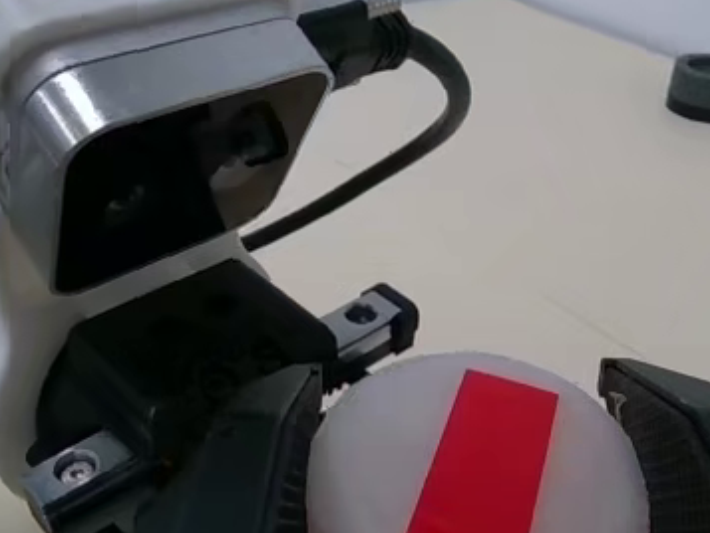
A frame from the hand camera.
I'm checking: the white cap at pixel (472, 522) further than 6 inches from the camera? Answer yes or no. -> No.
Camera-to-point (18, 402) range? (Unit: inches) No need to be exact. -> ~6 inches.
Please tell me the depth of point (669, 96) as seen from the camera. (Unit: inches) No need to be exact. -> ~25 inches.
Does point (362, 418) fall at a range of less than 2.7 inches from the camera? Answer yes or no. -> No.
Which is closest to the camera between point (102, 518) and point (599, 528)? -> Point (599, 528).
